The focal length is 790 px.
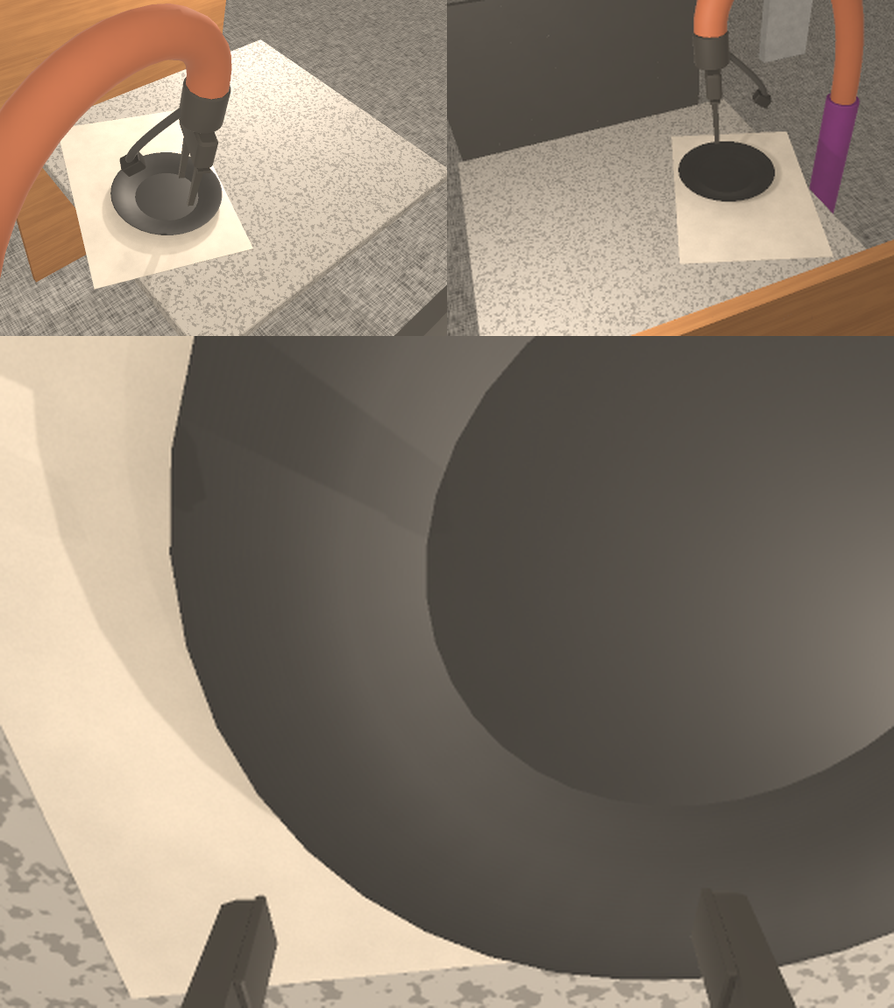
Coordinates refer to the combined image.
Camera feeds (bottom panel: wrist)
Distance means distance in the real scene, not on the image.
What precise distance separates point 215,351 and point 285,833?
0.401 ft

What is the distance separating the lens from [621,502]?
16.1cm

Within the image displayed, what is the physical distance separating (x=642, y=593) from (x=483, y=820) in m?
0.068

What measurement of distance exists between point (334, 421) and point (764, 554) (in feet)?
0.306

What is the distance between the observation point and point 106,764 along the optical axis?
0.197m

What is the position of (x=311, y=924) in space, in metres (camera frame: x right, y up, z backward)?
(-0.039, -0.072, -0.226)

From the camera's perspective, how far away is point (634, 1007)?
248mm

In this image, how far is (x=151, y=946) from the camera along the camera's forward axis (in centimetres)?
22.9

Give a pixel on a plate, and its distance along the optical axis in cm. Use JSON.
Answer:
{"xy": [665, 551], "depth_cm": 16.7}

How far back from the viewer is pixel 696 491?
0.160 meters

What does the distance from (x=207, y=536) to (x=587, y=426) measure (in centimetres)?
7.5

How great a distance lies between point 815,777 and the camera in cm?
19.7

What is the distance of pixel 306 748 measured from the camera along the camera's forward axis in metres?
0.176

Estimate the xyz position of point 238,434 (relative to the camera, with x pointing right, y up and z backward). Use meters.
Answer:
(-0.036, 0.042, -0.140)

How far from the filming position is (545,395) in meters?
0.150
